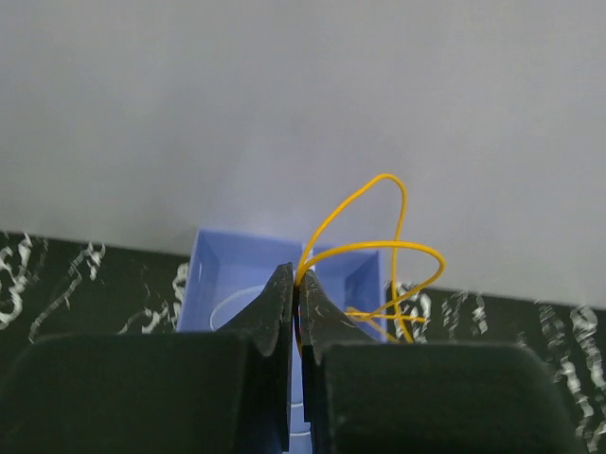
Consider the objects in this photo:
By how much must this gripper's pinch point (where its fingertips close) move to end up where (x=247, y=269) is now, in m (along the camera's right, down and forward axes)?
(-0.056, 0.020, 0.225)

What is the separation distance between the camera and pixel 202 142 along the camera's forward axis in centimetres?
22.4

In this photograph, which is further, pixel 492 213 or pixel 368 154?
pixel 492 213

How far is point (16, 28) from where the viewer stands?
0.538ft

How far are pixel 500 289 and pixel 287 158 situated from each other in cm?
30.9

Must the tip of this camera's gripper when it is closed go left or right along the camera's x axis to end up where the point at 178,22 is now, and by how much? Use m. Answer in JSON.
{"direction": "left", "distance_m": 0.052}

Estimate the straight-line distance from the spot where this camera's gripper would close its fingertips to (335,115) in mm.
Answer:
96

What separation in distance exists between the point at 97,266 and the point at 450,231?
13.01 inches

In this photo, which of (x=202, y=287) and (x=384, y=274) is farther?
(x=384, y=274)

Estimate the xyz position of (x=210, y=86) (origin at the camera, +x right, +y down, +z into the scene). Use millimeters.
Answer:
(-47, -73, 186)

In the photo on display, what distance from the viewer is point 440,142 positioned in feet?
0.691

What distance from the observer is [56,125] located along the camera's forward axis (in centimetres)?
21.9

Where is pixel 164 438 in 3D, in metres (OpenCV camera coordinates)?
(-0.014, 0.021, 0.037)

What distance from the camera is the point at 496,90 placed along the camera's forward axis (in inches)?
6.93

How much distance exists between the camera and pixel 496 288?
15.85 inches

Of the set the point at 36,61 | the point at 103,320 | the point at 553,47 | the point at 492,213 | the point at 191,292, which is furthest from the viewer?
the point at 103,320

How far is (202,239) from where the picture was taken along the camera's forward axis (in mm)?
322

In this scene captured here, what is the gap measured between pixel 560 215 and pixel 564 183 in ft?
0.137

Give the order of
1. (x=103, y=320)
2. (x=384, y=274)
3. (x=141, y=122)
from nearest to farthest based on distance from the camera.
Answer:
(x=141, y=122)
(x=103, y=320)
(x=384, y=274)

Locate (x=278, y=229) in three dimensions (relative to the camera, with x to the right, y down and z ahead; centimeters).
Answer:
(-2.2, -0.1, 31.7)

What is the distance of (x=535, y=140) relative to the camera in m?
0.204

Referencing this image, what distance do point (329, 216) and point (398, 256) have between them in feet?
0.345

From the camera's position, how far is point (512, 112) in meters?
0.188

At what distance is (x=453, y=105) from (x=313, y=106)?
7.1 cm

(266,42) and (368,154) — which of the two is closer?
(266,42)

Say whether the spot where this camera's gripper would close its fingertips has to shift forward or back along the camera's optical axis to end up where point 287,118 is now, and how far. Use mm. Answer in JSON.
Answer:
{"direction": "forward", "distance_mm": 53}

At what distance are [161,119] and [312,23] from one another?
0.104 meters
